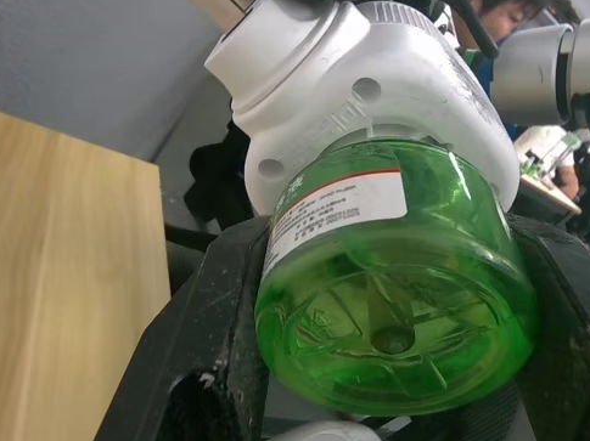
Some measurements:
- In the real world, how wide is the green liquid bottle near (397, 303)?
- 37 mm.
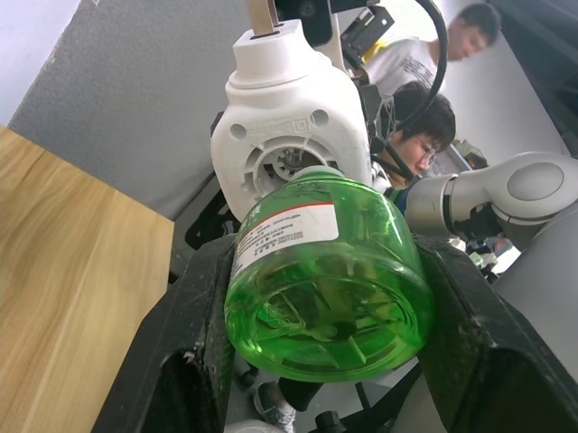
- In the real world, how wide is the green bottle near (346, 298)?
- 39 mm.
